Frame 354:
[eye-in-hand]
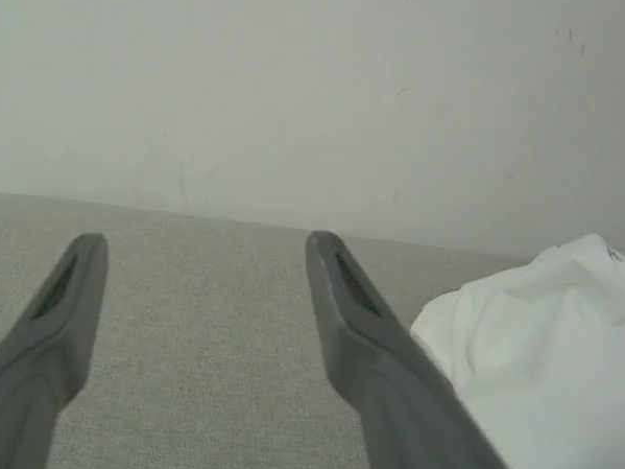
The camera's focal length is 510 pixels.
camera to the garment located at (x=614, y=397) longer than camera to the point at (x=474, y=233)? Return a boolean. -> False
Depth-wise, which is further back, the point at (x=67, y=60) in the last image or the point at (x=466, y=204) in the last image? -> The point at (x=466, y=204) in the last image.
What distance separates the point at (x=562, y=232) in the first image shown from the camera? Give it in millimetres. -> Around 699 mm.
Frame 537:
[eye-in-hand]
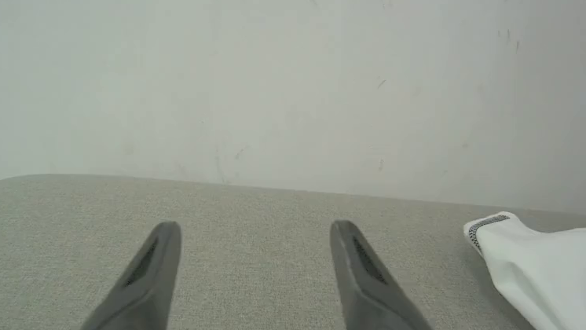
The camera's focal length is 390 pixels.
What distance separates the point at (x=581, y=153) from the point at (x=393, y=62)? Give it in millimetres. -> Around 355 mm.
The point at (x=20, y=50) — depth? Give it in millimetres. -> Around 541 mm.
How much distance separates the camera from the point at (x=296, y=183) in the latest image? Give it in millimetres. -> Around 648 mm.
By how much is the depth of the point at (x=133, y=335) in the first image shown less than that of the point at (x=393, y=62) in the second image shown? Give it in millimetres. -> 251 mm.
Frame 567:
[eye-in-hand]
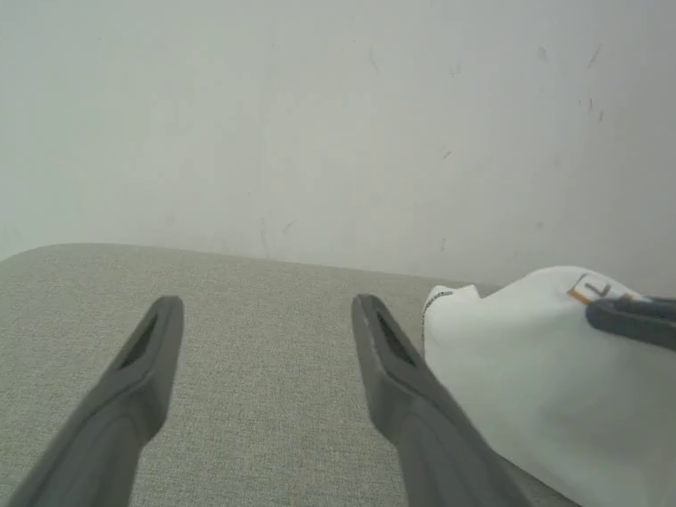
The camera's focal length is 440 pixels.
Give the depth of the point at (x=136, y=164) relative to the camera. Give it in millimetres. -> Around 599 mm.
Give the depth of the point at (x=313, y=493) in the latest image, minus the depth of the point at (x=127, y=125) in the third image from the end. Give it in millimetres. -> -352 mm.
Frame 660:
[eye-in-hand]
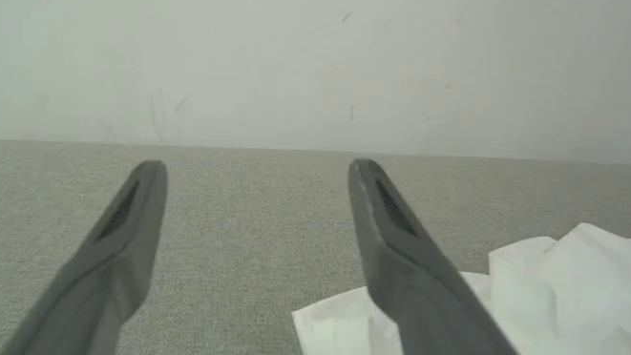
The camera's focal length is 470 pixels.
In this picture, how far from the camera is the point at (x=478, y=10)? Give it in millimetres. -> Around 587 mm.
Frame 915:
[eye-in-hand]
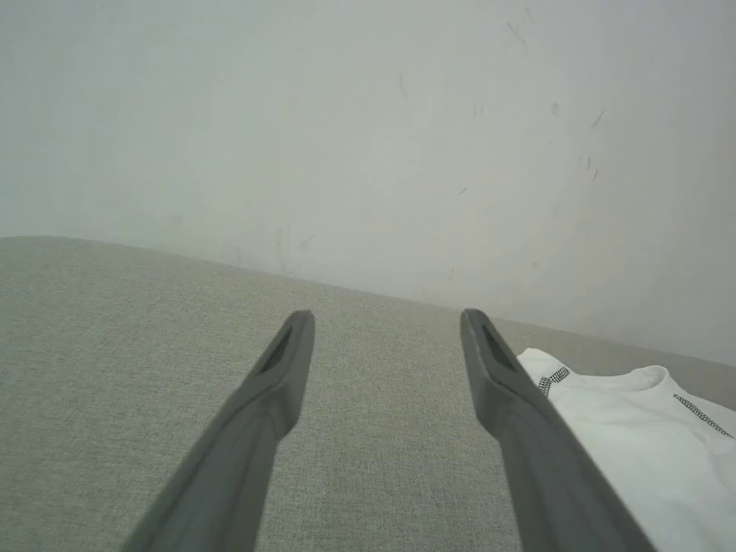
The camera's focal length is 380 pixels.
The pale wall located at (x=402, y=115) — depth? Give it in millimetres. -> Around 479 mm.
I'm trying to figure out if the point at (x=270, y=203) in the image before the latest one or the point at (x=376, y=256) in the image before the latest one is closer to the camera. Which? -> The point at (x=376, y=256) in the image before the latest one.
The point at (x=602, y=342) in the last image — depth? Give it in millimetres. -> Around 463 mm.
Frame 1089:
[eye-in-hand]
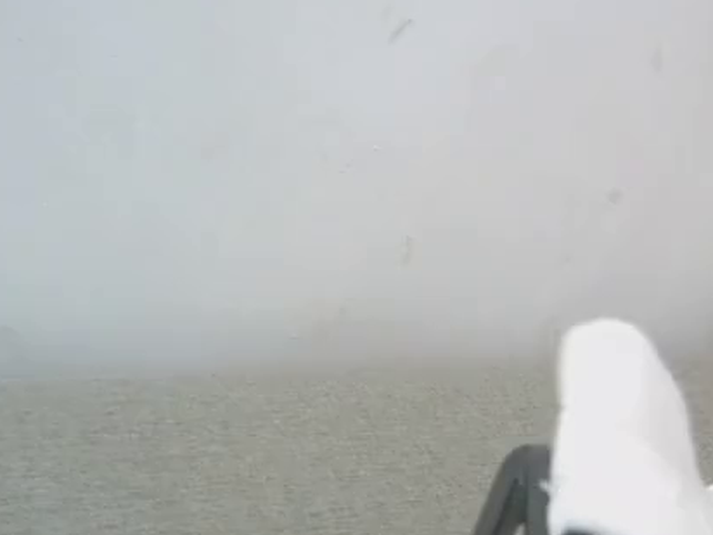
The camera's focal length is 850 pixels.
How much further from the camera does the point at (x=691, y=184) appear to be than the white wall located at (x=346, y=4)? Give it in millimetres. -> Around 88 mm.
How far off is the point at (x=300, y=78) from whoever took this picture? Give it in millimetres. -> Around 443 mm.
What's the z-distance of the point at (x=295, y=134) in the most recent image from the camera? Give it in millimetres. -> Around 461 mm.
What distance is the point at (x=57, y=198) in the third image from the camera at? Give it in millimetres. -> Around 619 mm.
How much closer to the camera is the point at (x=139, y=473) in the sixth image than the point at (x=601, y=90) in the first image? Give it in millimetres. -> 272 mm.
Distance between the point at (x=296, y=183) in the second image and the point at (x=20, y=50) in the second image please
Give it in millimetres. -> Around 466 mm.
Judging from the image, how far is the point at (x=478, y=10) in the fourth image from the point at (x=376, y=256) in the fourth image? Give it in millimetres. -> Around 583 mm.
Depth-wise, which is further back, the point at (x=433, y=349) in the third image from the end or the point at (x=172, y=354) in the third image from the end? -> The point at (x=172, y=354) in the third image from the end.
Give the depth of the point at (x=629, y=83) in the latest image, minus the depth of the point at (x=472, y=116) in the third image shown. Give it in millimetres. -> -122 mm.
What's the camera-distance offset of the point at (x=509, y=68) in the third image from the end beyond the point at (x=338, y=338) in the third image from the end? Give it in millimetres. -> Around 416 mm.
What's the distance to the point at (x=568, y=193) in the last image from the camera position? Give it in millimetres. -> Around 504 mm.
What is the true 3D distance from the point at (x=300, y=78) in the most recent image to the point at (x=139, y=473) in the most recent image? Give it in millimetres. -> Around 205 mm.
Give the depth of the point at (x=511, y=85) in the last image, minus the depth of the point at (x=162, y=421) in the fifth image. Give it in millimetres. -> 231 mm.
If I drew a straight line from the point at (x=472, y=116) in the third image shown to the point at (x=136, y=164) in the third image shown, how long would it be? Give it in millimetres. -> Around 466 mm.
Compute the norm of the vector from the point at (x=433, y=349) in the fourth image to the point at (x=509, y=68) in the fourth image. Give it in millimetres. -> Around 642 mm.
